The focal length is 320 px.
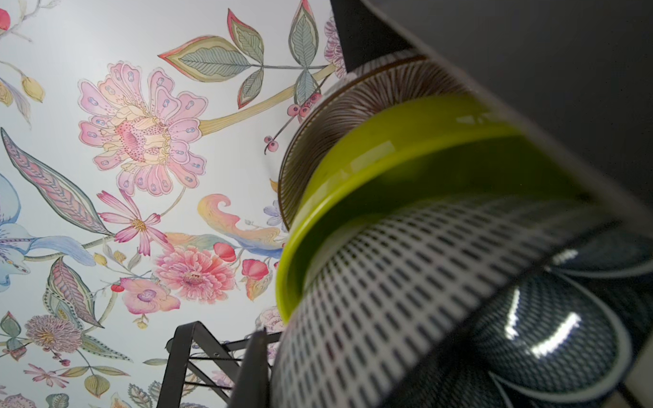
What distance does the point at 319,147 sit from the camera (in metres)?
0.12

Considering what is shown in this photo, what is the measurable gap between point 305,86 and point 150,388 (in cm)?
64.2

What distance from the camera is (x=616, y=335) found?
0.360ft

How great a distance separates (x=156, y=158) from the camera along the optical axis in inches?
13.37

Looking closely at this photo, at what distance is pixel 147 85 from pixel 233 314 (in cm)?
36.6

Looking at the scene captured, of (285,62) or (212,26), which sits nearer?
(212,26)

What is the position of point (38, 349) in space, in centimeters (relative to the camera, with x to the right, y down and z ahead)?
(-50.3, 23.8, 51.8)

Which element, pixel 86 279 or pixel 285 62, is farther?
pixel 86 279

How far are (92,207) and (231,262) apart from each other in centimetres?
19.4

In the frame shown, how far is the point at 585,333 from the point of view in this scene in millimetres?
114

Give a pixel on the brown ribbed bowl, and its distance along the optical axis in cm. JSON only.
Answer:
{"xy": [358, 102], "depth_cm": 10.8}

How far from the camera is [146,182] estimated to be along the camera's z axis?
356 mm

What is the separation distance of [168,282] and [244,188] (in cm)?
20.3

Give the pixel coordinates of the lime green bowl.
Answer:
(378,161)

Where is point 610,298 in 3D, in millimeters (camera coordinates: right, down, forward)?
(78, 24, 107)

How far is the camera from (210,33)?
0.27 metres

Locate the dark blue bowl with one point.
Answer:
[403,290]

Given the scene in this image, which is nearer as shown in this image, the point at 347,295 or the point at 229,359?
the point at 347,295

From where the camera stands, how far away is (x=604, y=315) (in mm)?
110

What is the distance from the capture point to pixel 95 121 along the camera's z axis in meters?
0.30
